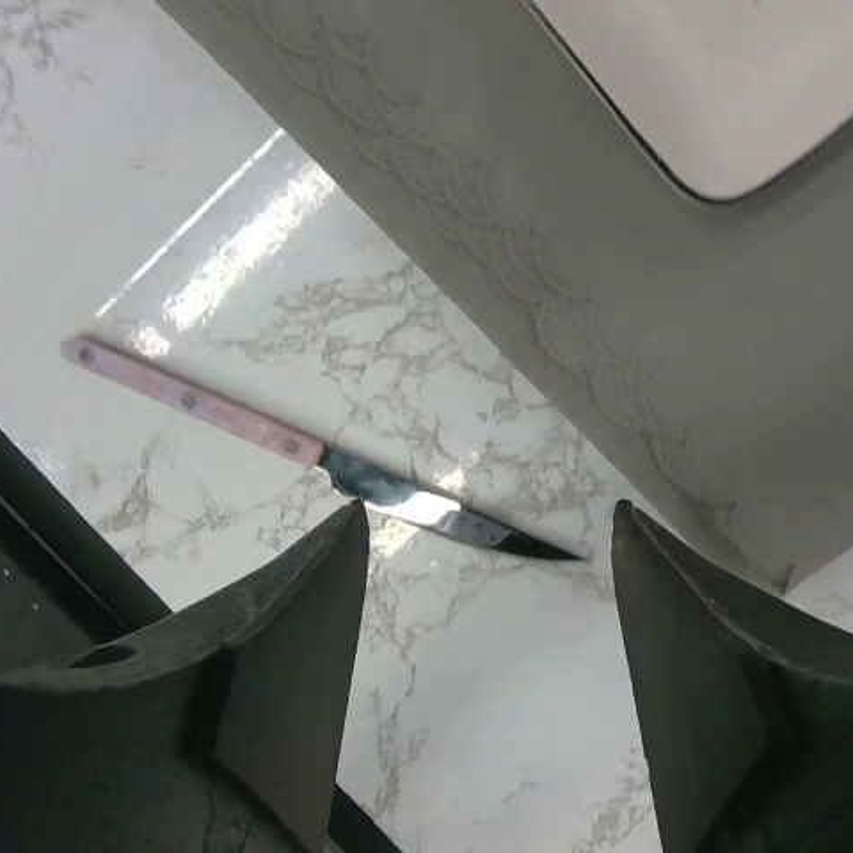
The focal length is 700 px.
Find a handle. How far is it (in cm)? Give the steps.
Location: (135, 374)
Endpoints: (63, 342), (320, 456)
Apparent size = sqrt((320 - 63)**2 + (456 - 342)**2) = 281 px
Physical size ~ 11.6 cm
Depth = focal length * physical size / apparent size = 700 * 11.6 / 281 = 28.9 cm
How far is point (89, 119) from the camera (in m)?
0.272
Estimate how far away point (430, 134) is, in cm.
25.6
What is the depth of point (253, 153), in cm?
27.1
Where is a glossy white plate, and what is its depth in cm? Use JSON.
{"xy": [733, 87], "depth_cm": 23.6}
